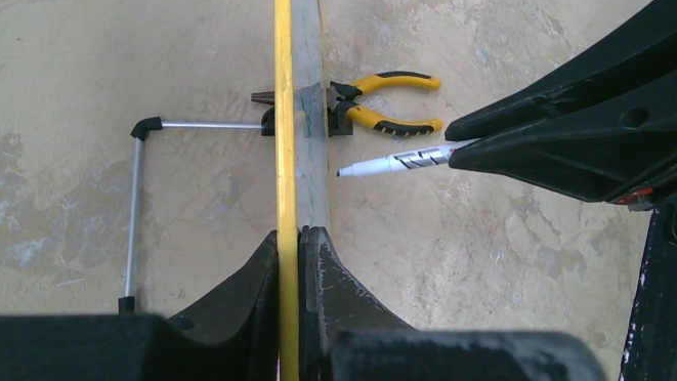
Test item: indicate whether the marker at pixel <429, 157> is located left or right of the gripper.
right
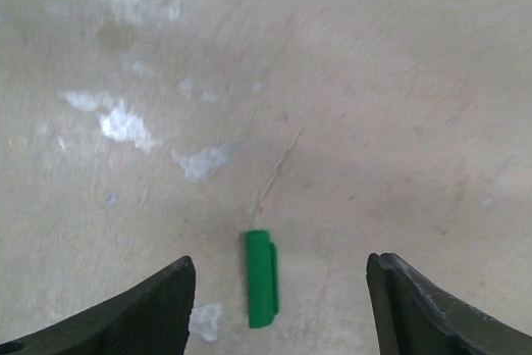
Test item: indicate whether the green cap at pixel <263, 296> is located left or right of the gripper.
left
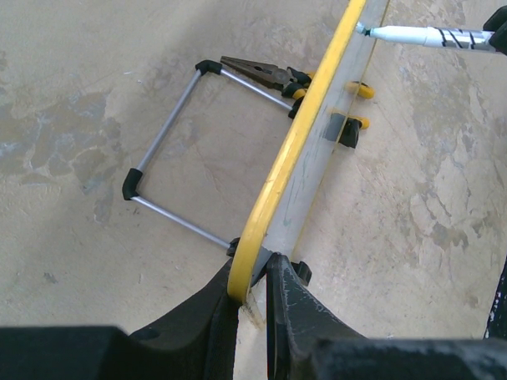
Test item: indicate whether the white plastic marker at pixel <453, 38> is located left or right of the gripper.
right
